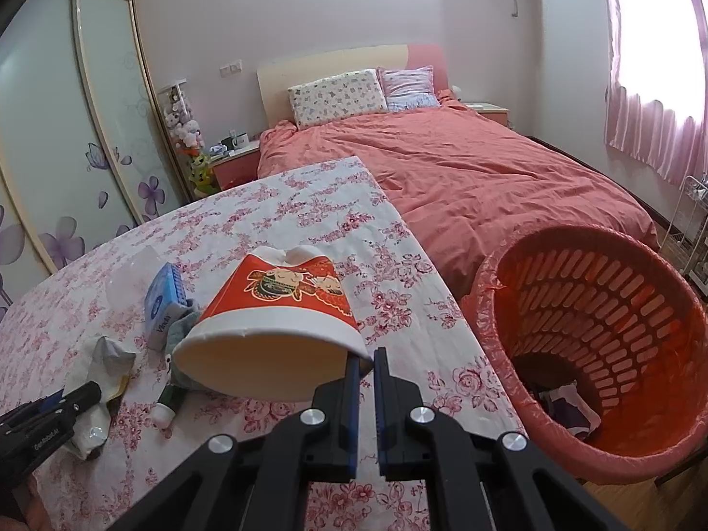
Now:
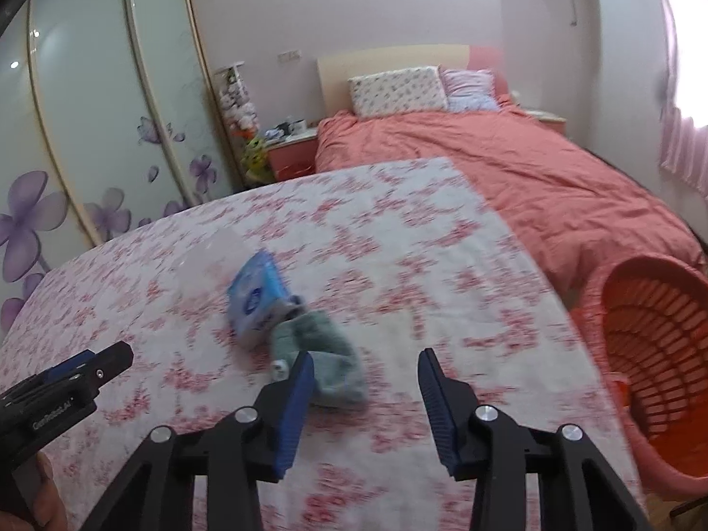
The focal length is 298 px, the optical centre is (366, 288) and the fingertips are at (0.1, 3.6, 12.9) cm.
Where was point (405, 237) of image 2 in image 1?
[298, 236]
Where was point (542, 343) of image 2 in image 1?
[414, 323]
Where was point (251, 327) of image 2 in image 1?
[154, 329]
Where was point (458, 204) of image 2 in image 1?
[353, 199]
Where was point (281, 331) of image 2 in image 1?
[172, 330]
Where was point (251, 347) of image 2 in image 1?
[159, 348]
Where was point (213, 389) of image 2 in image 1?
[132, 388]
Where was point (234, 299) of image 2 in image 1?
[147, 308]
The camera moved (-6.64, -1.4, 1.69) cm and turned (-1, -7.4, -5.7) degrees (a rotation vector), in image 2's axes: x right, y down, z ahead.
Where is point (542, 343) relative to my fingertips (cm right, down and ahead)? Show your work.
Match in image 1: (414, 323)
Lens distortion: too large to triangulate
Depth by eye ≈ 18.0 cm
Right of the camera ≈ 12.4 cm
Down from the camera ≈ 3.9 cm
Offset = (right, down, depth) − fingertips = (12.4, 3.9, 18.0) − (0.1, 3.6, 12.9) = (12.3, 0.3, 5.1) cm
Between the fingers? no
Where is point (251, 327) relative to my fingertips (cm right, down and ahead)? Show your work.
Match in image 1: (154, 329)
Lens distortion: too large to triangulate
Depth by eye ≈ 20.1 cm
Right of the camera ≈ -8.3 cm
Down from the camera ≈ 2.8 cm
Offset = (right, down, depth) − fingertips = (-8.3, 2.8, 20.1) − (0.1, 3.6, 12.9) = (-8.4, -0.8, 7.2) cm
Between the fingers? no
